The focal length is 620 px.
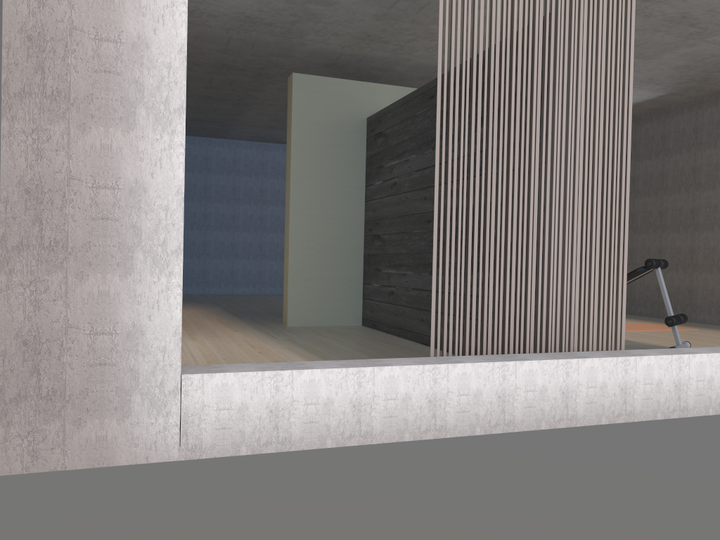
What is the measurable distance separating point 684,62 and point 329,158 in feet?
12.3

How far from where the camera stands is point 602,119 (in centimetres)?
310

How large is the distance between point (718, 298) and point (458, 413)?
6112 millimetres

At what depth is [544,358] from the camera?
283cm

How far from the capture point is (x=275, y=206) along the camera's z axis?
11.5m

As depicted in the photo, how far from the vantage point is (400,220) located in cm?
558

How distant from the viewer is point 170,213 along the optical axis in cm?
221

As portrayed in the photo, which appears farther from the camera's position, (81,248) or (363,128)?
(363,128)

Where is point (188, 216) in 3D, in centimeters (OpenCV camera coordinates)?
(-301, -93, 1093)

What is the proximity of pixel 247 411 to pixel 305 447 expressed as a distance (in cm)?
27

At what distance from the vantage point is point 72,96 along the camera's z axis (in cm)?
209

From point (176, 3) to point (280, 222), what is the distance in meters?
9.34

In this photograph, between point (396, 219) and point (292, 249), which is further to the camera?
point (292, 249)

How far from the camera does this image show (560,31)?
3013 mm

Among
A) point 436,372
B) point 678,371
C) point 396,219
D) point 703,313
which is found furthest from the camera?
point 703,313

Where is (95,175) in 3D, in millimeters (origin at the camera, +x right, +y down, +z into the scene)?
(-897, -321, 2119)

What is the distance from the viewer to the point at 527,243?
9.84ft

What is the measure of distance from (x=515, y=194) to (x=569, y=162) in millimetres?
344

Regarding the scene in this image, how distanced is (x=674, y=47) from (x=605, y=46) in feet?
11.2

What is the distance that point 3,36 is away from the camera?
6.61 feet

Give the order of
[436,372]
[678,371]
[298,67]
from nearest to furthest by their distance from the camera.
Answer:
[436,372]
[678,371]
[298,67]

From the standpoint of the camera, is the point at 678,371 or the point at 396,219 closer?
the point at 678,371

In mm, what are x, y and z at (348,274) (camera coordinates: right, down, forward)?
(-119, 47, 6409)
